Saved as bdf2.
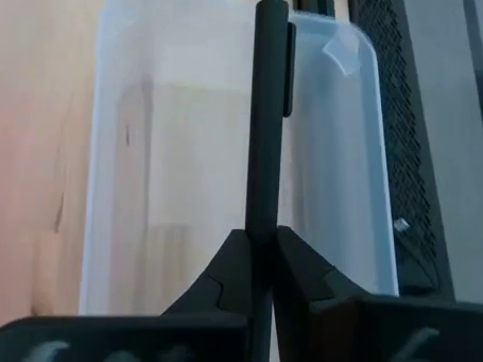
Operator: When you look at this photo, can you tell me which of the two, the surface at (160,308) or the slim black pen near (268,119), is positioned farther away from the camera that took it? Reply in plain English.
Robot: I think the surface at (160,308).
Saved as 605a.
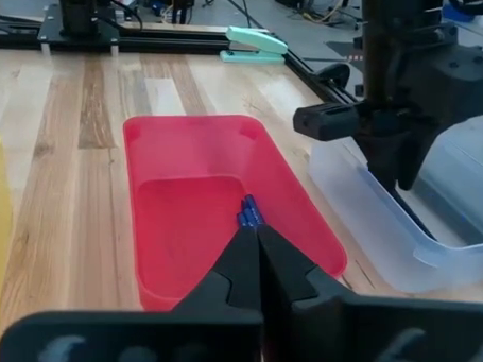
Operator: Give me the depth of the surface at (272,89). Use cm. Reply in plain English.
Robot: About 55.0 cm.
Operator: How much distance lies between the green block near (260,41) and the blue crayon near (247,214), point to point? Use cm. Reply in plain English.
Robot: It comes to 41.2 cm.
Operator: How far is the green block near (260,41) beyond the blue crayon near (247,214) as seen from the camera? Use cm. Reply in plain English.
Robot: About 30.4 cm.
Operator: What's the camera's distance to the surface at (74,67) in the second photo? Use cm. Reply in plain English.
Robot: Approximately 49.4 cm.
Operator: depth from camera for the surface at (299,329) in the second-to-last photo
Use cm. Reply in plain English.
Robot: Looks like 6.3 cm.
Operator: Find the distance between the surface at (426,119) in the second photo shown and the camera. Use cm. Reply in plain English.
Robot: That's 26.6 cm.
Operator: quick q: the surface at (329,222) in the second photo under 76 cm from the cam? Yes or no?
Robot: Yes
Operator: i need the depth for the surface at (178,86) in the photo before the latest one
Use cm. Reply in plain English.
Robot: Approximately 16.5 cm.
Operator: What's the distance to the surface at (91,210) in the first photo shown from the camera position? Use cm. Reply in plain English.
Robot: Maybe 14.5 cm.
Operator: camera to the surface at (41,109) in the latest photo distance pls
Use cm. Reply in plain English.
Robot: The depth is 39.4 cm.
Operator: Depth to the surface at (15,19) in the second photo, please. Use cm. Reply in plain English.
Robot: Estimated at 55.2 cm.
